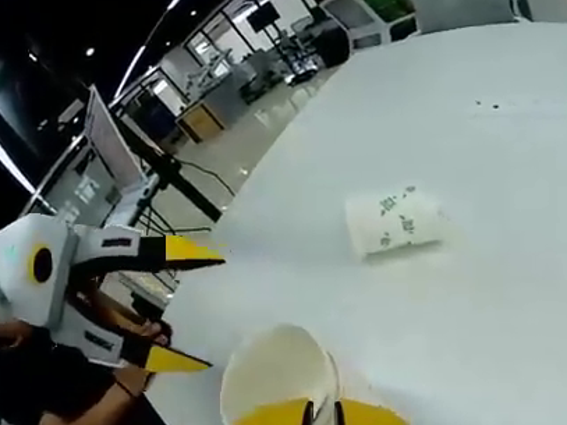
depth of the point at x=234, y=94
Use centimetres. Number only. 478.3
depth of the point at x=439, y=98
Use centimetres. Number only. 45.7
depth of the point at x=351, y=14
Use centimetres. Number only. 163.3
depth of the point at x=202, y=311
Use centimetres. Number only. 43.6
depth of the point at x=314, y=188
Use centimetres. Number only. 47.6
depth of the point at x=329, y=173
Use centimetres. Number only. 48.0
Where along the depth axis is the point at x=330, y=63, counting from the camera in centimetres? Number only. 376.9
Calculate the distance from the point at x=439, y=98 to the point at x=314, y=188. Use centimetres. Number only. 29.2
